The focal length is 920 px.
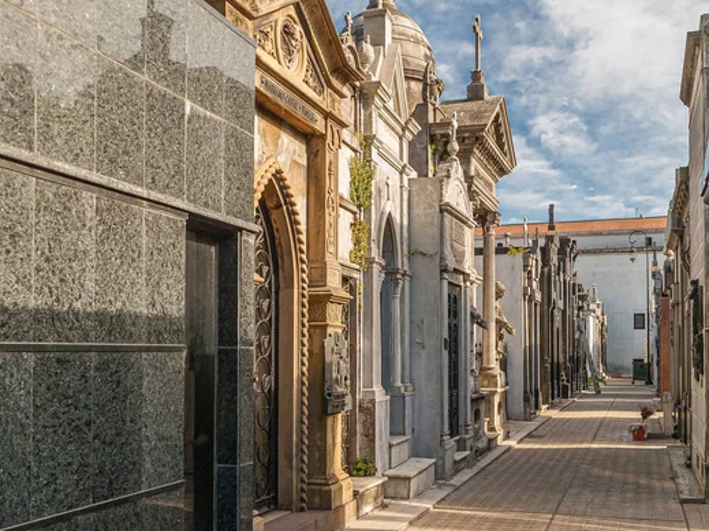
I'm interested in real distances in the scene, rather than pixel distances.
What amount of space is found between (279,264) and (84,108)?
15.5 ft

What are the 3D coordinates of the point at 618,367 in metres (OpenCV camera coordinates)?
(19.80, 7.69, 68.74)

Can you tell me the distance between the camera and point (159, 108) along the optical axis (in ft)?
15.1

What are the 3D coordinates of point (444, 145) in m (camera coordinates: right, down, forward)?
(1.46, -1.95, 14.86)

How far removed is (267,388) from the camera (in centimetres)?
842

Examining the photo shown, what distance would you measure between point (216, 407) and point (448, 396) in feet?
29.6

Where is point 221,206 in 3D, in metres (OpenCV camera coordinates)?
(-0.76, -0.34, 5.29)

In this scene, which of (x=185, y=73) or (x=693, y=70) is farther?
(x=693, y=70)

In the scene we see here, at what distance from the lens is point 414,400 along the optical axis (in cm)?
1339

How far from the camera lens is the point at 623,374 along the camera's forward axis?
68616 mm

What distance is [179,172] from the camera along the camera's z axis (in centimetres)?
480

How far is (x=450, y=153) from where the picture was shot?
1479cm

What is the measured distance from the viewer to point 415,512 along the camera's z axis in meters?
10.9

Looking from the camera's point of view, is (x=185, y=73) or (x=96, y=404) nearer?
(x=96, y=404)

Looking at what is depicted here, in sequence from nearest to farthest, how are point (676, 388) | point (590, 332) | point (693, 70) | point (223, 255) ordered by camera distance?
point (223, 255) → point (693, 70) → point (676, 388) → point (590, 332)

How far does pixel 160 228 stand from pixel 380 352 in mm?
7407

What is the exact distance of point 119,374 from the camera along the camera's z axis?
4.25 meters

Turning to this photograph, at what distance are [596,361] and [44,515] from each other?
2258 inches

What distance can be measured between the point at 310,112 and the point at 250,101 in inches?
116

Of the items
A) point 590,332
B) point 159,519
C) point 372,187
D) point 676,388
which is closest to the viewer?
point 159,519

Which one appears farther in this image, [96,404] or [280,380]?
[280,380]

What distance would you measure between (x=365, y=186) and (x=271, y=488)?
3.99m

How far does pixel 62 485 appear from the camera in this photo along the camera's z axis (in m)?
3.82
